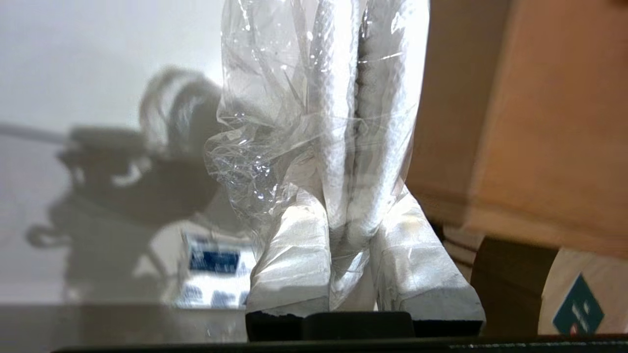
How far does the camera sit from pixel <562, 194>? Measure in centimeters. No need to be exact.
24 centimeters

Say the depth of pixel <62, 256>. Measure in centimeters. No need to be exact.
42 centimeters

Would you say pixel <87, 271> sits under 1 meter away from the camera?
yes

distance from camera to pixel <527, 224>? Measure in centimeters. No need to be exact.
22 centimeters

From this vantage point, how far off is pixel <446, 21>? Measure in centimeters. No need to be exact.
26 centimeters

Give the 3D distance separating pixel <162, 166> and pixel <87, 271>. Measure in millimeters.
174 millimeters

